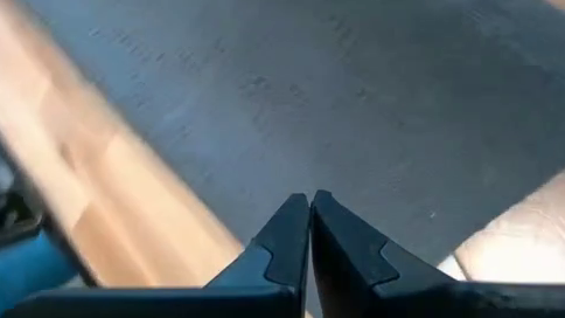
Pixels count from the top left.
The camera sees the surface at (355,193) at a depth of 202 mm.
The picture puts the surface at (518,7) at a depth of 156 mm.
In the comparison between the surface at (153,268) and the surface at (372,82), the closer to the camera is the surface at (372,82).
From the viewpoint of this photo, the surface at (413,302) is 48 mm away.
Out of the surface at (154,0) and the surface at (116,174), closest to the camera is the surface at (154,0).
